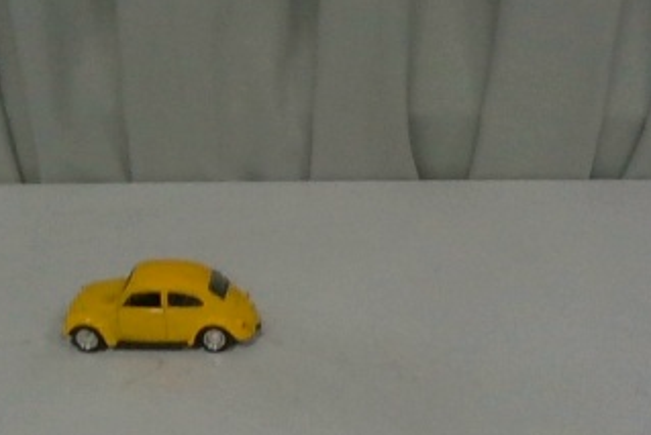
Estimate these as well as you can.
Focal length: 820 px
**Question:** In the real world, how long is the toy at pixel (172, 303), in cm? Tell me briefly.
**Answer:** around 10.8 cm

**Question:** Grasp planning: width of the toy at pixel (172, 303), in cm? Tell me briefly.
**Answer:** Around 4.9 cm across.

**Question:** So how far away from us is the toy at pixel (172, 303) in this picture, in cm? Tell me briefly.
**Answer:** Roughly 46.4 cm.

